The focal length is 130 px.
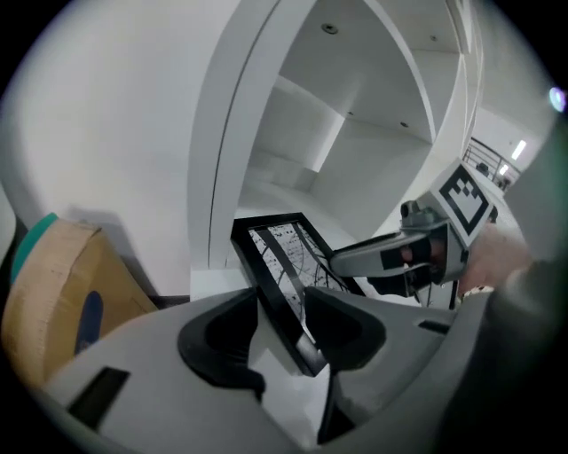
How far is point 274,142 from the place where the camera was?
0.292 metres

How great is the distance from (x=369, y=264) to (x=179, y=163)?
36.5 centimetres

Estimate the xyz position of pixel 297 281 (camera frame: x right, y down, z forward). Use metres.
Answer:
(0.013, 0.054, 0.119)

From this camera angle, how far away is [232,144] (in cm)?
6.0

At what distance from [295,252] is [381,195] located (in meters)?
0.210

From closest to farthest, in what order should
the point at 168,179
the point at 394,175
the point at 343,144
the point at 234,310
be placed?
the point at 234,310 → the point at 394,175 → the point at 168,179 → the point at 343,144

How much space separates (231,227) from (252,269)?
0.039m

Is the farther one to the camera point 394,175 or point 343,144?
point 343,144

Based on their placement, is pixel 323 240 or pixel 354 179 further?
pixel 354 179

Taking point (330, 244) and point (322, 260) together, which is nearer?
point (322, 260)

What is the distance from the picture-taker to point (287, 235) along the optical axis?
0.157m

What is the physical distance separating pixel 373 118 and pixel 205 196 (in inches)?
12.71

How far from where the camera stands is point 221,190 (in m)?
0.074

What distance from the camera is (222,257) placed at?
0.111 meters

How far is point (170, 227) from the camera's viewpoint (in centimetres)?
30.6

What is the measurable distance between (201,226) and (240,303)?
0.056 metres

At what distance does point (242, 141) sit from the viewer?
0.202ft

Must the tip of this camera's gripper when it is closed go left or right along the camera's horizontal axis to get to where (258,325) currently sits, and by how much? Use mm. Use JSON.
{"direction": "left", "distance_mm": 29}

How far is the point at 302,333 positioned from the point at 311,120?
16.09 inches

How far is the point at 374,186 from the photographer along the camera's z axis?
232 millimetres

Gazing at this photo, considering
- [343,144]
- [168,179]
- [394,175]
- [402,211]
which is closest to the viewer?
[402,211]

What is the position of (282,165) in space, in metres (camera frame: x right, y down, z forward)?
(-0.003, -0.149, 0.319)

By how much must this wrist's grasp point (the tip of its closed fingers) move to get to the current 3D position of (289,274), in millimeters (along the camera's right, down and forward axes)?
(-2, -6, 12)

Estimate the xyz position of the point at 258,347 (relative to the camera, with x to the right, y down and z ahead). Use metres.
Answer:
(-0.019, 0.096, 0.082)

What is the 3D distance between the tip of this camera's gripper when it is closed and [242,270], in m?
0.055

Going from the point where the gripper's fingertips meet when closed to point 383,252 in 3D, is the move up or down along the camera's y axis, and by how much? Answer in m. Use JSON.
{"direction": "up", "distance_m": 0.027}

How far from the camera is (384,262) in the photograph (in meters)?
0.108
